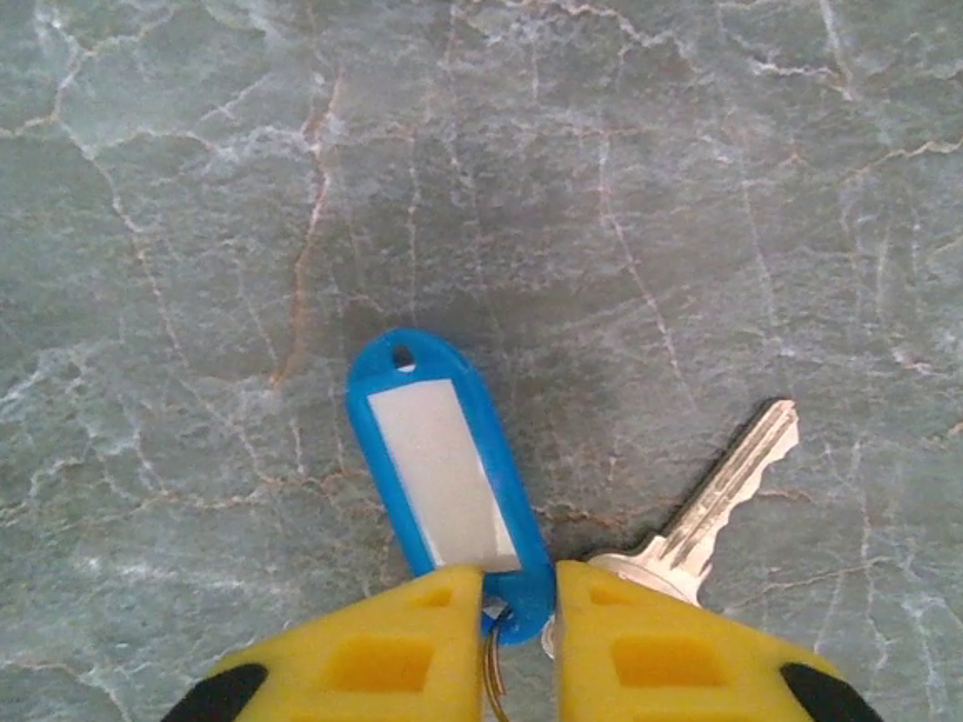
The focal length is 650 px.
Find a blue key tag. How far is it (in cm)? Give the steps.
Location: (424, 417)
Edges: (389, 332), (514, 643)
Span in the image = √((514 − 389)² + (643 − 332)²) = 335 px
True span ≈ 4.8 cm
Distance = focal length × true span / span in the image = 650 × 4.8 / 335 = 9.3 cm
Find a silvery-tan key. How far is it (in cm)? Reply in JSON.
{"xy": [672, 564], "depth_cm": 10.1}
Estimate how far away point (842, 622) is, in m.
0.108
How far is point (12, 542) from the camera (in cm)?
9.2
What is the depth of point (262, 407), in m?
0.092
